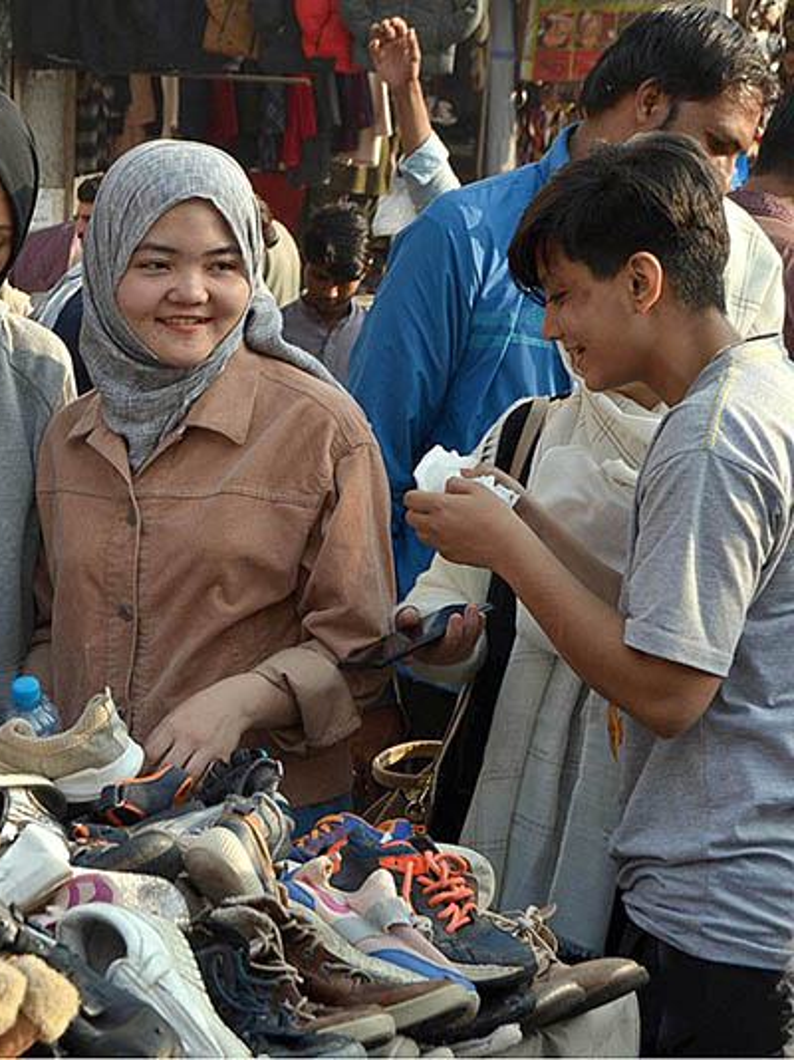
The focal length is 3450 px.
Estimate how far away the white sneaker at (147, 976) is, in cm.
324.6
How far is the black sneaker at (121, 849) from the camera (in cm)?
341.9
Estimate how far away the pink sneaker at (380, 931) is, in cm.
343.7
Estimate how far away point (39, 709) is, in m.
3.838
